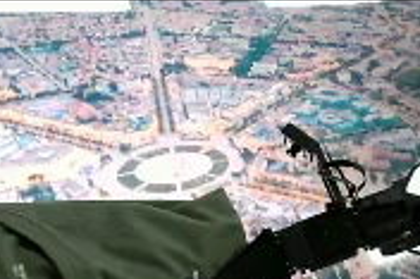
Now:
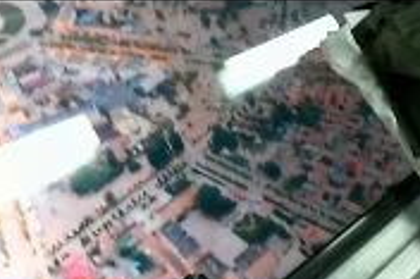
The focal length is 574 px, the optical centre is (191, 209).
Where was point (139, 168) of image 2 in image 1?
out of view
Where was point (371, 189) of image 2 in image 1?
out of view
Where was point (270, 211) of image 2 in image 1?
out of view
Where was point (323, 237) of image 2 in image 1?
out of view
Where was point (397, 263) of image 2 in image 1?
out of view
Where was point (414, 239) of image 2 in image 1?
out of view
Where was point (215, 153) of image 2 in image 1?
out of view
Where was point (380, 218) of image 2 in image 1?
out of view
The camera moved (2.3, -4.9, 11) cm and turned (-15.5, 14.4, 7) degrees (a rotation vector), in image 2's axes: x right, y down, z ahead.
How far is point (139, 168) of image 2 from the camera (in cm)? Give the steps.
Same point in image 1: out of view, so can't triangulate
Estimated depth ≈ 58.5 cm
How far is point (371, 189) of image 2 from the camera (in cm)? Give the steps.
Same point in image 1: out of view, so can't triangulate
Estimated depth ≈ 75.1 cm
